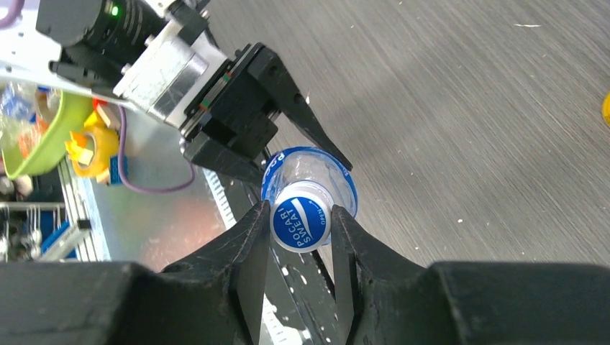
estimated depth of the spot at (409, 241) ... 0.399 m
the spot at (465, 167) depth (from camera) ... 0.376 m
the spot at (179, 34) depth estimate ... 0.158 m
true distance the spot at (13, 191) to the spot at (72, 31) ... 2.763 m
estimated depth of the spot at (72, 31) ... 0.192 m
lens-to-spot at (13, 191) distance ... 2.167 m
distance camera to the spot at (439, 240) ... 0.383 m
